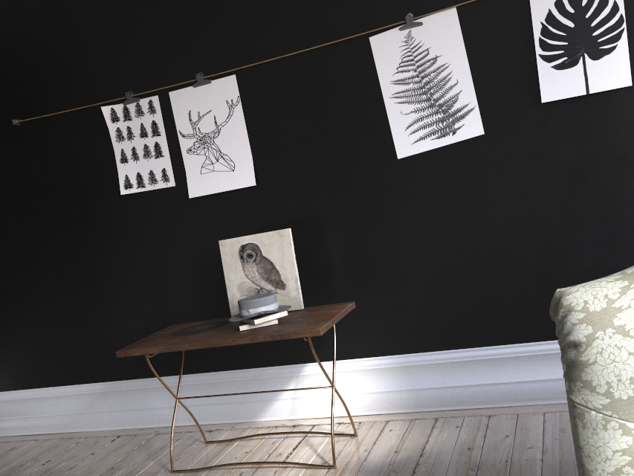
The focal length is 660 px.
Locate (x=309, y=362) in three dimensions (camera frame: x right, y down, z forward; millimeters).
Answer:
(-44, 742, 3907)

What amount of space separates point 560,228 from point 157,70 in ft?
8.09

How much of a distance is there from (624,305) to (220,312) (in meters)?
2.81

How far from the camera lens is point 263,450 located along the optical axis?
11.7ft

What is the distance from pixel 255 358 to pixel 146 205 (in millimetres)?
1179

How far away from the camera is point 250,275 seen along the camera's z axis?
3.61 metres

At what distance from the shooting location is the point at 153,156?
4066 mm

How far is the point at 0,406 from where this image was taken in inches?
188

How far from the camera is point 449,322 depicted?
359 centimetres

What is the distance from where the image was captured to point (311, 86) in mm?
3670

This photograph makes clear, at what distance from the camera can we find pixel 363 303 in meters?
3.74

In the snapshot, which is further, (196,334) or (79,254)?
(79,254)

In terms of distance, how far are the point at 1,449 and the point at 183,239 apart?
202cm

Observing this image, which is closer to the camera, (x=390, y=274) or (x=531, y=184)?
(x=531, y=184)

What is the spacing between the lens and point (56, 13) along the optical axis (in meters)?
4.16

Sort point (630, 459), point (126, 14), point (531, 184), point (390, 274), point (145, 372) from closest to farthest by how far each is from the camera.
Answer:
point (630, 459), point (531, 184), point (390, 274), point (126, 14), point (145, 372)

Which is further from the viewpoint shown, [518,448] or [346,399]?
[346,399]

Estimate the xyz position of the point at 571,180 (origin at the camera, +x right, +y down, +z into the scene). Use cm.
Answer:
(126, -28, 329)

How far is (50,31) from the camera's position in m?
4.20

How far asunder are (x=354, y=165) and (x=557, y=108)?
107 centimetres

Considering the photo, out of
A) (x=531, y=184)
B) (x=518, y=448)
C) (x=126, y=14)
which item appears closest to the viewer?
(x=518, y=448)

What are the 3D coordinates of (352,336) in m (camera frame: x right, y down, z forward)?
(0.21, 0.57, 3.79)

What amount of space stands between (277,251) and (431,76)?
122cm
